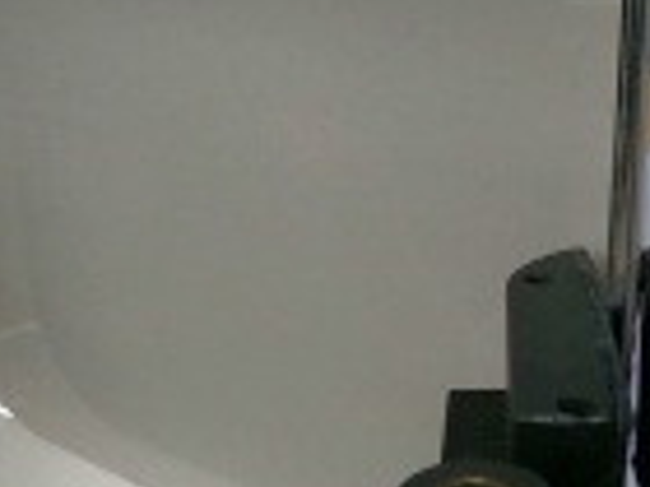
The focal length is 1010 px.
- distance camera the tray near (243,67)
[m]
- About 0.170 m.
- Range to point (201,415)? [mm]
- About 199 mm.
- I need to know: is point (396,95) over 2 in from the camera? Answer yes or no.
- Yes.
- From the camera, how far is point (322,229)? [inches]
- About 6.5 in.
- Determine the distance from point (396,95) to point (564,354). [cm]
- About 6.6 cm.
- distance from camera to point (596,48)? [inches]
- About 4.3 in.
